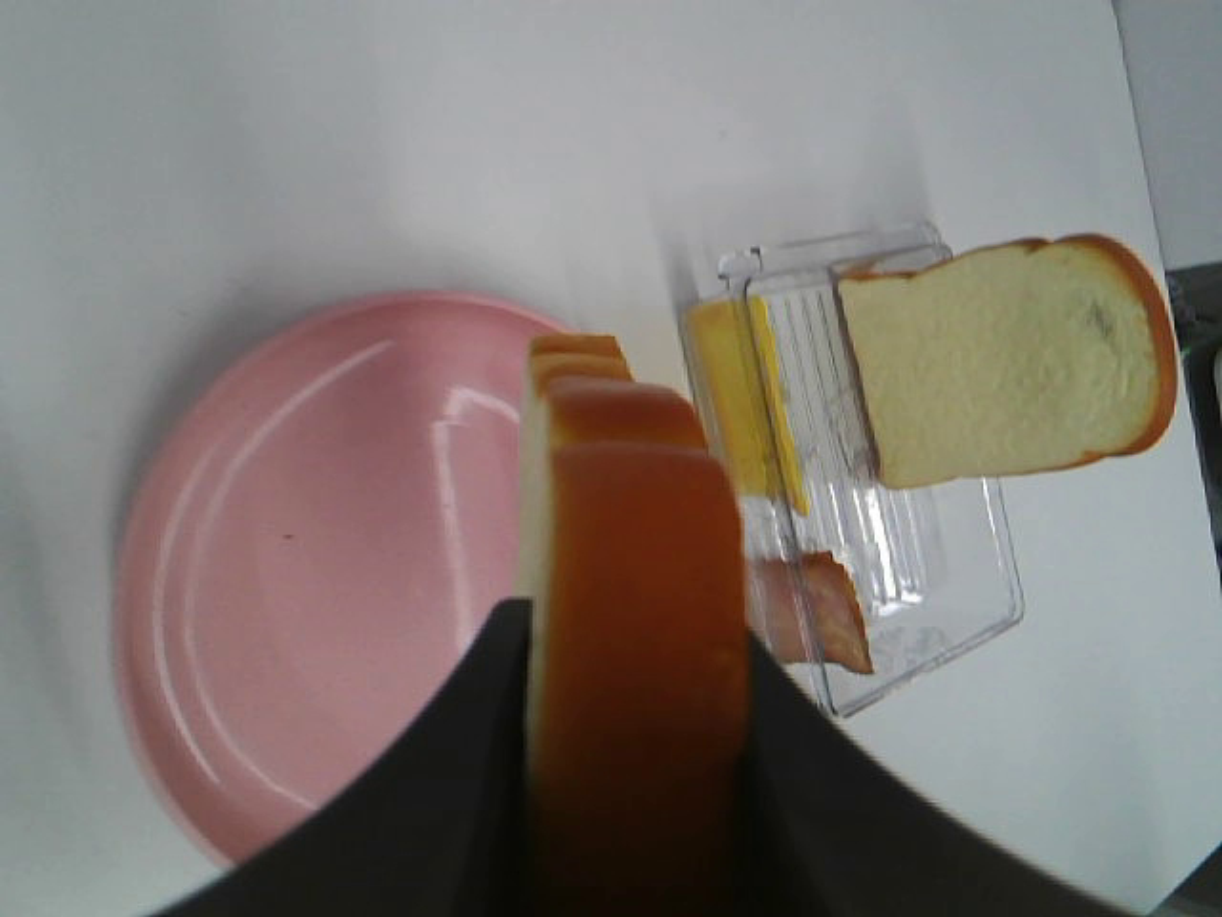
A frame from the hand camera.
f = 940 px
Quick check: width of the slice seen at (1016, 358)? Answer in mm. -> 130
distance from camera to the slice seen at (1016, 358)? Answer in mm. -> 409
